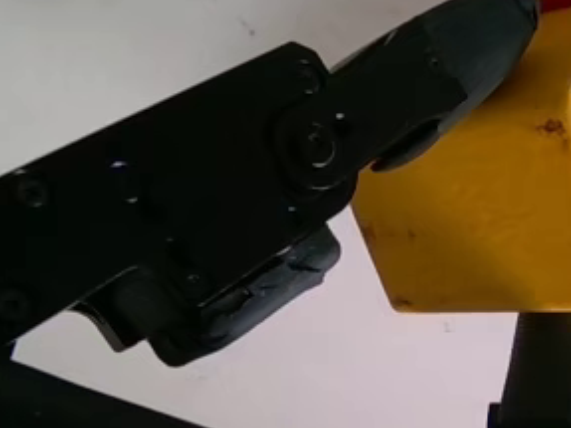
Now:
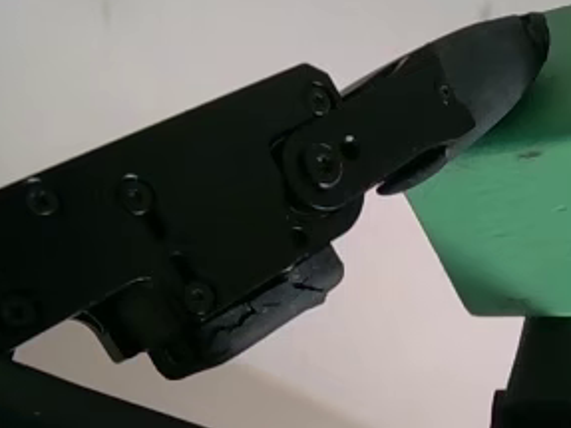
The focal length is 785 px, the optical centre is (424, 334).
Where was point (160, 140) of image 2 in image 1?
on the gripper
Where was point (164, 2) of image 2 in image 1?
out of view
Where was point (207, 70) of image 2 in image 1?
out of view
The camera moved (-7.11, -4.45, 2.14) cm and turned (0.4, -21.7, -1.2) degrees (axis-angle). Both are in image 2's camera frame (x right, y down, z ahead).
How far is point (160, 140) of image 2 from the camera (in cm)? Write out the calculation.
In image 1: it moves with the camera, so can't triangulate
Depth by eye: about 8.2 cm
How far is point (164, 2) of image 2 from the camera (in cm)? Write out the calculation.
In image 1: out of view, so can't triangulate
Depth by eye: about 28.5 cm
